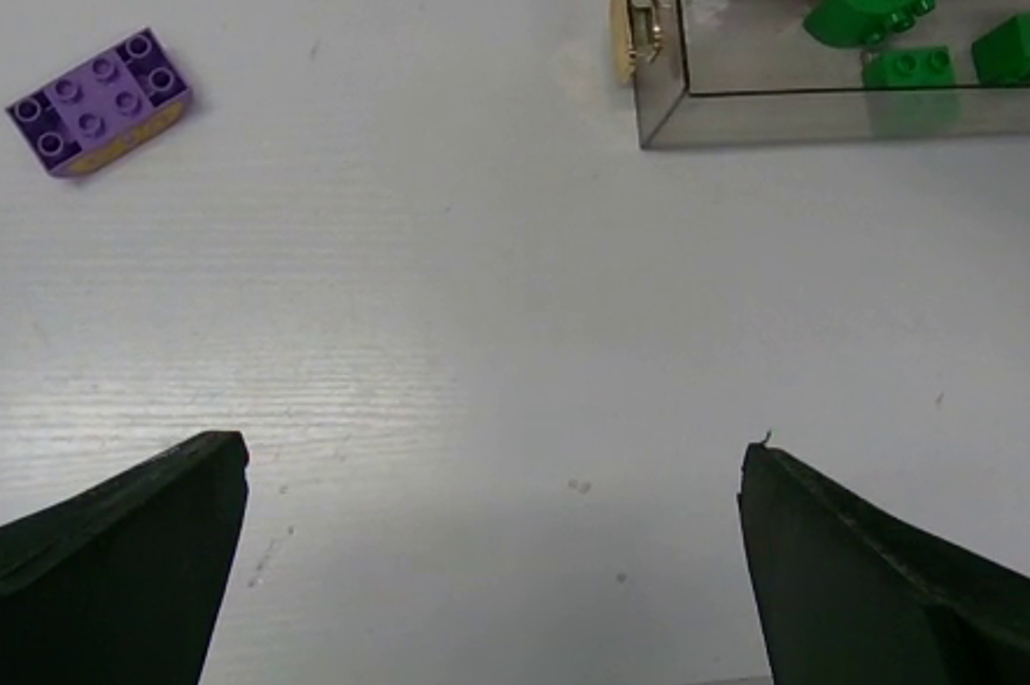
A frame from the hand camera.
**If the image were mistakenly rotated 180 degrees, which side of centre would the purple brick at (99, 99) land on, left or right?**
right

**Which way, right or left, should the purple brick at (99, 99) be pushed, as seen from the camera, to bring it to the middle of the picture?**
right

